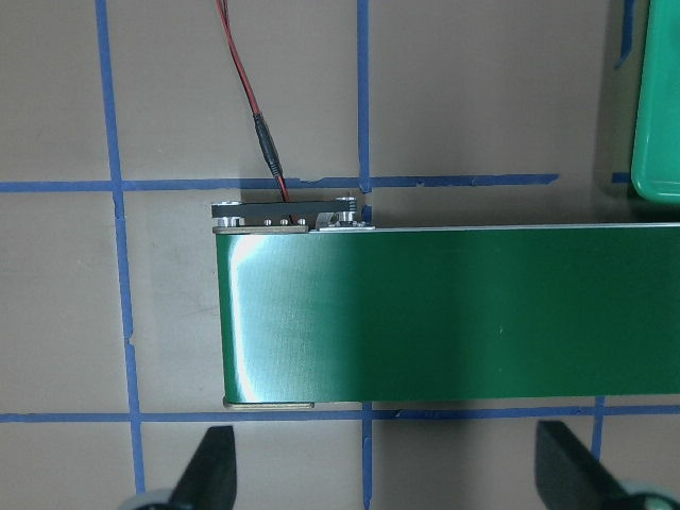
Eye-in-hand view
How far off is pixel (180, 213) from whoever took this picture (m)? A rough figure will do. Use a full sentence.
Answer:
Pixel (180, 213) sits 0.48 m from the camera.
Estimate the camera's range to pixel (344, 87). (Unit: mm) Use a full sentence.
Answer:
Seen from the camera, pixel (344, 87) lies at a depth of 463 mm.
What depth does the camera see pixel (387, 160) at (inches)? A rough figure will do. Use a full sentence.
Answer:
The camera sees pixel (387, 160) at a depth of 19 in.
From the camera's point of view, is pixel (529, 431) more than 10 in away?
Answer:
yep
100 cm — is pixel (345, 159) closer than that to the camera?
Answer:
yep
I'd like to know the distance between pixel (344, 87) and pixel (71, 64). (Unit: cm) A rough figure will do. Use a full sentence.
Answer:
From pixel (344, 87) to pixel (71, 64) it is 26 cm.
